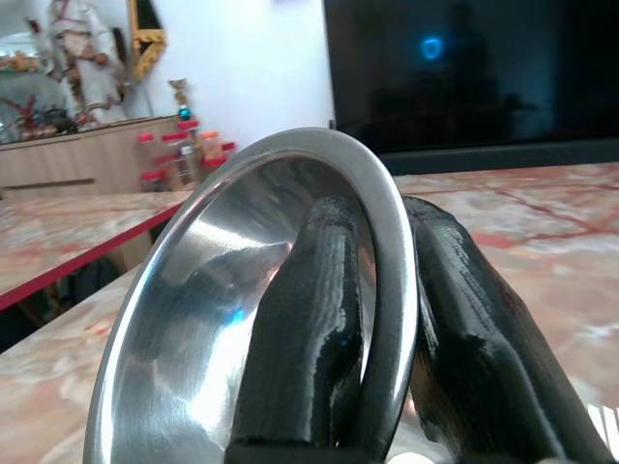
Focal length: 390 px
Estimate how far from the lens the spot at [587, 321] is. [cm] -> Approximately 29.1 centimetres.
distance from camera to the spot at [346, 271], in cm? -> Somewhere near 6.9 centimetres.
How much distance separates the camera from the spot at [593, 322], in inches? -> It's 11.3 inches away.
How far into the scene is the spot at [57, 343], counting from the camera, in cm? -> Roughly 38.5 centimetres from the viewpoint.
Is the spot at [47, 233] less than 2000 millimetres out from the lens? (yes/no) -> Yes.
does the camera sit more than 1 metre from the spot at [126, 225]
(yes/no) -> No.
